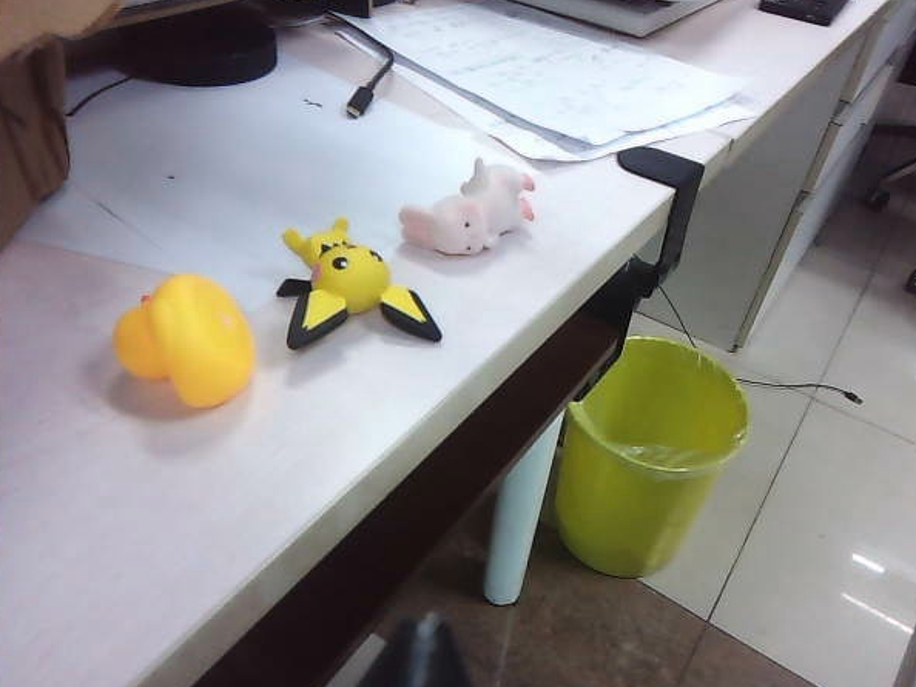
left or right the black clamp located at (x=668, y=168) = right
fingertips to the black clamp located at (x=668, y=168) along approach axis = 38.7 centimeters
